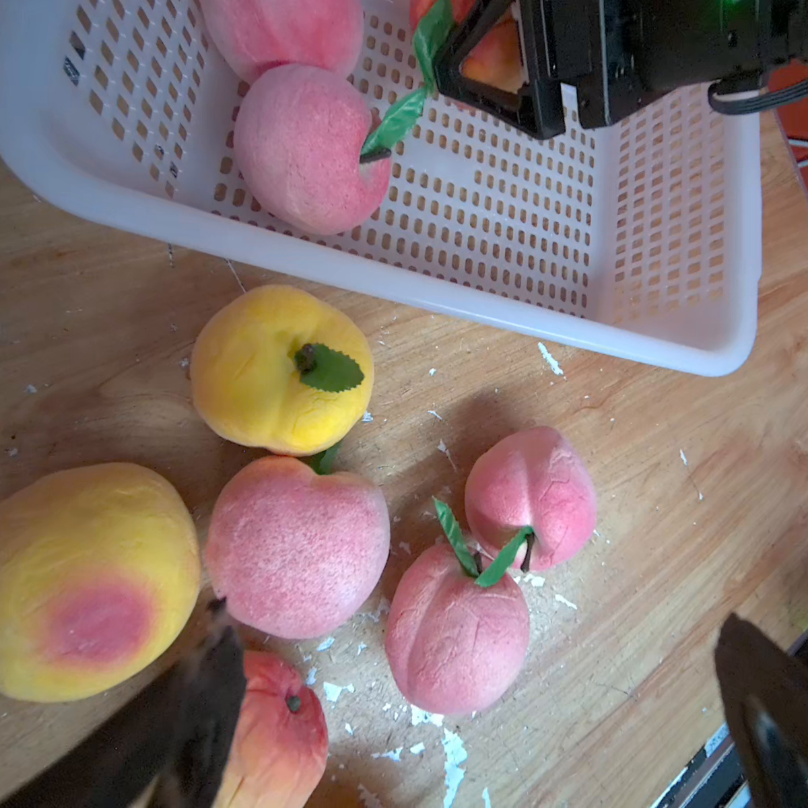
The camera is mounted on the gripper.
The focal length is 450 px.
How big is the gap between the gripper tips and the leaf at (x=491, y=576)?
Answer: About 13.2 centimeters
Estimate the distance from the camera to the basket at (x=586, y=240).
Answer: About 35.3 centimeters
Relative to the gripper's current aim, how far over and up or down is the basket at (x=586, y=240)?
Answer: Right by 9.4 centimeters, up by 2.7 centimeters
